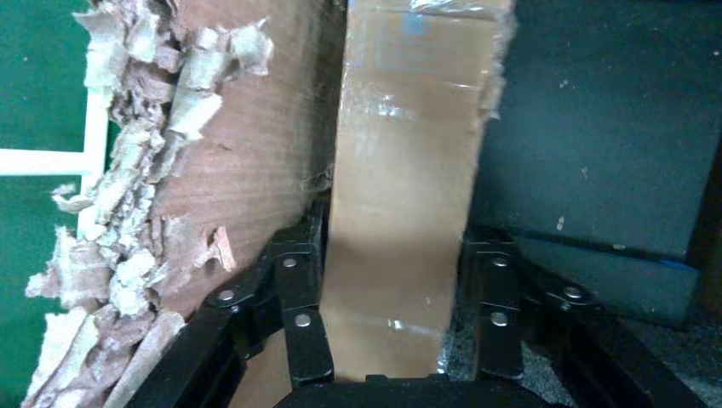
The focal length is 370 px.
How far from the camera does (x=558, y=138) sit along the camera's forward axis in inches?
9.55

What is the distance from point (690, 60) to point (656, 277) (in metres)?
0.14

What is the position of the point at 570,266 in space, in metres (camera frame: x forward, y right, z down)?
(0.256, 0.144, 0.040)

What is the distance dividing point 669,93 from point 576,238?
10.3 cm

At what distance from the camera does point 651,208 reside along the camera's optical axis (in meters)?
0.24

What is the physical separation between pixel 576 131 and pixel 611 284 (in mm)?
108

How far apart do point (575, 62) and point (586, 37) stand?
0.050 feet

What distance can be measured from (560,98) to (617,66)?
3.6 cm

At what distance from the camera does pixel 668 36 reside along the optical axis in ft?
0.72

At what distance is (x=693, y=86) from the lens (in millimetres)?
222

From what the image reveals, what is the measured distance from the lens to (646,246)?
0.797 feet

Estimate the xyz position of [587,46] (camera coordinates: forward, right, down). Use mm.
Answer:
(229, 140, -101)

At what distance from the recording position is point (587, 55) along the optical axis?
230 mm

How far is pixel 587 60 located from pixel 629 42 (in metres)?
0.03

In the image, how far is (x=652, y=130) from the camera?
0.754 feet

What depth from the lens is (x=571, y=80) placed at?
234mm

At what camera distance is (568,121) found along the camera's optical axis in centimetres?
23.9

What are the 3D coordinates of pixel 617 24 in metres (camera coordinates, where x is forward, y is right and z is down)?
(0.223, 0.156, -0.112)
